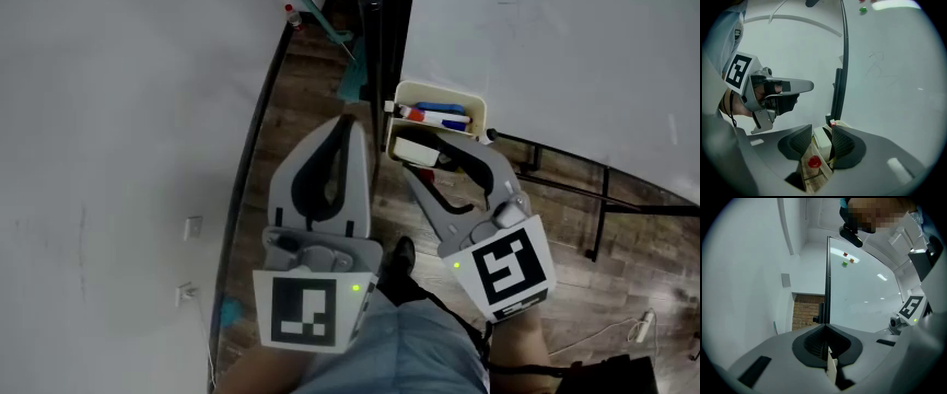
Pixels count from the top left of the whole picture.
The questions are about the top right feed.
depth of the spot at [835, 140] Around 0.091 m.
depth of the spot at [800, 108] Around 0.711 m.
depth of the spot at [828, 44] Around 0.725 m.
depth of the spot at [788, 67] Around 0.567 m.
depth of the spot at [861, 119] Around 0.124 m.
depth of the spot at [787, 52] Around 0.518 m.
